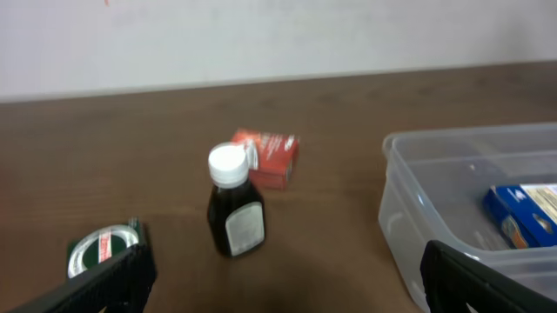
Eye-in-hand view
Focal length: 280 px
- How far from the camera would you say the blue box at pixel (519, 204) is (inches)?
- About 10.8 in from the camera.
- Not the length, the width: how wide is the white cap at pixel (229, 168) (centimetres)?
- That'd be about 2.9 cm.
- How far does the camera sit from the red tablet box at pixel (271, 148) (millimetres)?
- Depth: 349 mm.
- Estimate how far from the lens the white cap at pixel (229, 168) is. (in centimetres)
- It's about 20.9 cm away.
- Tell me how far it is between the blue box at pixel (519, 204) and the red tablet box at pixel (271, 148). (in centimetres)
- About 26.2 cm apart.
